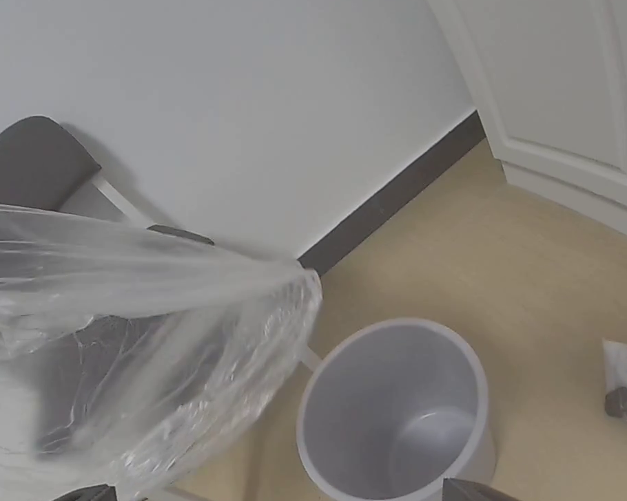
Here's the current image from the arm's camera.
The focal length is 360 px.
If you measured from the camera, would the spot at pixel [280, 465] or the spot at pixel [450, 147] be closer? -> spot at pixel [280, 465]
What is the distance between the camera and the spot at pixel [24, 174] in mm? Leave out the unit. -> 555
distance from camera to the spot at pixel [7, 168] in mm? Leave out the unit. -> 536
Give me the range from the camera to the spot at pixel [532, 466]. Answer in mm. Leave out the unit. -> 408
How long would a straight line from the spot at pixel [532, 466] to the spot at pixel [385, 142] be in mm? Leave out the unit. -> 787
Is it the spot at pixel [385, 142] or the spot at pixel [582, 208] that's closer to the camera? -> spot at pixel [582, 208]
